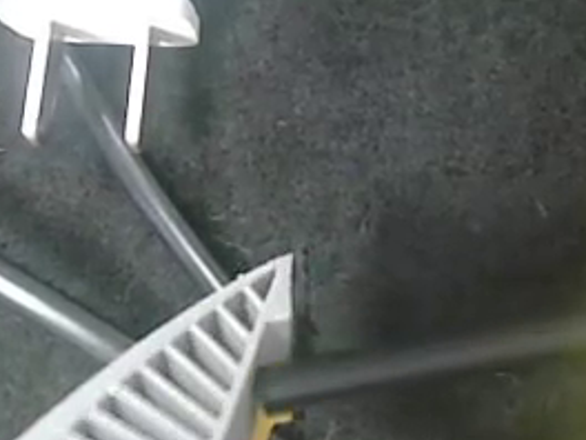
The image puts the spot at (445, 412) at a depth of 5.2 in.
Seen from the camera, of the spot at (41, 241) and the spot at (271, 358) the further one is the spot at (41, 241).
The estimated distance from the spot at (220, 87) to the spot at (511, 301) is 1.9 in.
In camera coordinates, the spot at (220, 87) has a depth of 5.4 in.
